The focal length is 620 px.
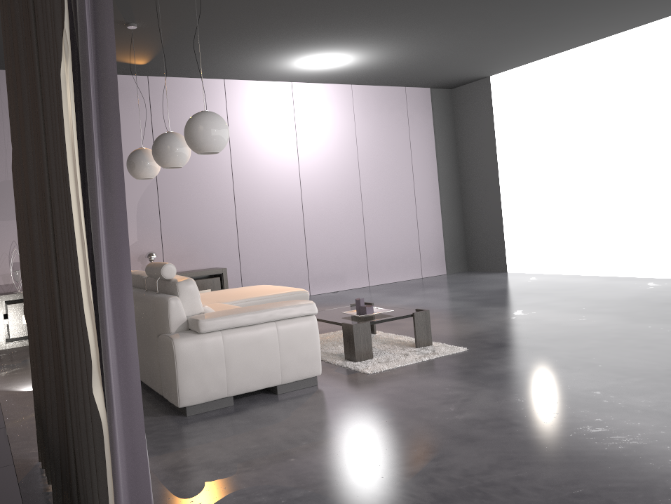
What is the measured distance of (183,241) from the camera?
25.6ft

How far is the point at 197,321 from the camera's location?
3.58 metres

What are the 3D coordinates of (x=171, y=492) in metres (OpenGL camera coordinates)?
(-0.66, -0.96, -2.55)

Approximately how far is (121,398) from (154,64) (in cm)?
597

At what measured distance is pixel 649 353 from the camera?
4.06 metres

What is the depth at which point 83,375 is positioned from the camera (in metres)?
1.54

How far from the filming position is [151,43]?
6275 mm

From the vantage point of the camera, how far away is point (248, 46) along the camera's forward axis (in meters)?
6.68

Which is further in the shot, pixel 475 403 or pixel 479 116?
pixel 479 116

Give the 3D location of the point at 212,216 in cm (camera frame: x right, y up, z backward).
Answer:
(-158, 46, -800)

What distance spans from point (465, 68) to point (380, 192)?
7.11ft

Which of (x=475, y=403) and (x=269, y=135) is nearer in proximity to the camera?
(x=475, y=403)

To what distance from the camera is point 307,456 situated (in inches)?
110

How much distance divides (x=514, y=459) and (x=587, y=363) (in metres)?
1.62

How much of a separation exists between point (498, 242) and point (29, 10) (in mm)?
8465

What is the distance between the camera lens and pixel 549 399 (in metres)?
3.30

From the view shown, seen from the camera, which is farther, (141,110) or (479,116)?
(479,116)

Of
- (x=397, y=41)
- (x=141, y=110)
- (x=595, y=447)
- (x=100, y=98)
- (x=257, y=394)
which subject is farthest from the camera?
(x=141, y=110)

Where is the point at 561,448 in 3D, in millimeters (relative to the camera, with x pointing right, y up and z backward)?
(944, -817, -2655)

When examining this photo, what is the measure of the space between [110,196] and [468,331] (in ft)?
13.0

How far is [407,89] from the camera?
31.5 feet

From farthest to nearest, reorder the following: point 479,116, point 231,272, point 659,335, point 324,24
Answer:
1. point 479,116
2. point 231,272
3. point 324,24
4. point 659,335

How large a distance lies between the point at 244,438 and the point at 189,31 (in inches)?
170
